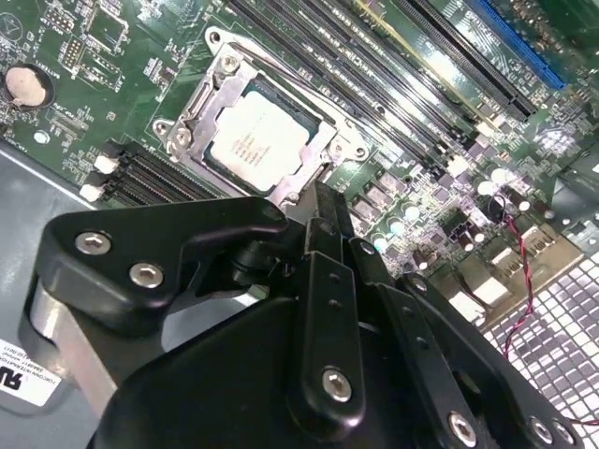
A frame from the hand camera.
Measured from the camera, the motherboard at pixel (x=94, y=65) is 0.192m away.
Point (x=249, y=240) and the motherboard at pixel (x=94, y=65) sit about 0.154m from each other.
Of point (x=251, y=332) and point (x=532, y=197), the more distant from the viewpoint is point (x=532, y=197).
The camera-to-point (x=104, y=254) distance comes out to 0.070m.
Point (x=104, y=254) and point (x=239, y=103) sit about 0.139m from each other.
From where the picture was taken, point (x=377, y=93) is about 0.191m away.
